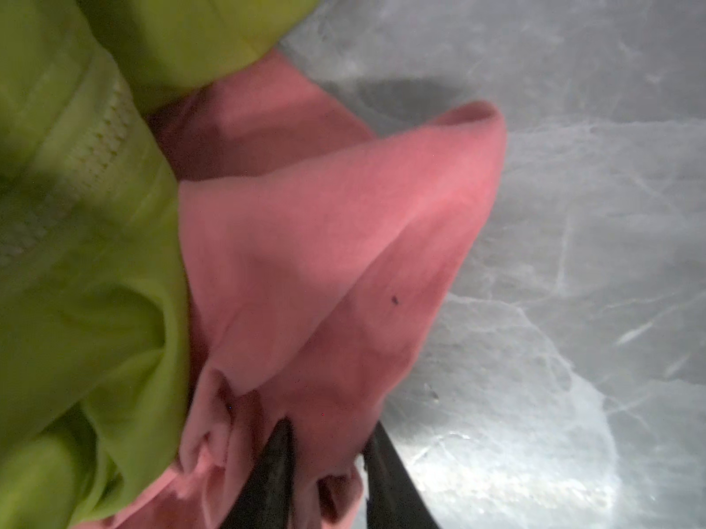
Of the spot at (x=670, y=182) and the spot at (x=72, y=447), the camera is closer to the spot at (x=72, y=447).
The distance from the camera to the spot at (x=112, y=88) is 6.9 cm.
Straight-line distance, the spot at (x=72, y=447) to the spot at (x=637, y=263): 17.5 cm.
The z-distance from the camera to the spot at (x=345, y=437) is 7.9 cm.
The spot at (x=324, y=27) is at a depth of 11.1 cm.
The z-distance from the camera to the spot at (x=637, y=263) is 10.4 cm.
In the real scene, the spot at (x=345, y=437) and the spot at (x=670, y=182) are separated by 12.5 cm, point to point.
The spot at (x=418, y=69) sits 10.8 cm from the camera.
